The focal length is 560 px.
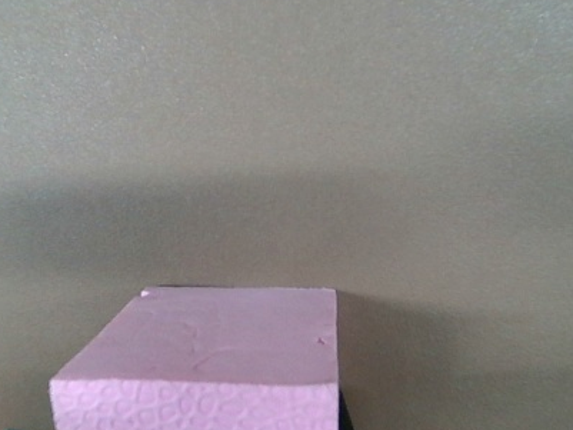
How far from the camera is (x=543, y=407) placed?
166 millimetres

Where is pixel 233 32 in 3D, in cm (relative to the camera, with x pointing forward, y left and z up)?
(15.7, 1.5, 5.2)

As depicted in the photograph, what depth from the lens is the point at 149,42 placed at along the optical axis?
162 millimetres

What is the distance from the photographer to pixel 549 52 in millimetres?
146

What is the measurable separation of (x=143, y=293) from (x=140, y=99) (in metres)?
0.060

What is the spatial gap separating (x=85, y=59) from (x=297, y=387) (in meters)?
0.119

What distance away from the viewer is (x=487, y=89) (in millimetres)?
150

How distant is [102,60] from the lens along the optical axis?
0.165 m

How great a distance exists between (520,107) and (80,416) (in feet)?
0.433

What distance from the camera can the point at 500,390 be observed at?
167 millimetres

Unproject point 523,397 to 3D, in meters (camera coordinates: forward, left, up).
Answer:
(0.166, -0.070, -0.054)

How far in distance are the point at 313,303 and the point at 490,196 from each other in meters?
0.058

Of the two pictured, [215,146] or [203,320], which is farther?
[215,146]

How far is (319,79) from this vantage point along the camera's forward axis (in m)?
0.156

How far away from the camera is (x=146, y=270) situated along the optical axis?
0.177 m

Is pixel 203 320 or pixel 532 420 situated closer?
pixel 203 320

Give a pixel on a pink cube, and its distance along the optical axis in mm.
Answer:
(205, 403), 110 mm
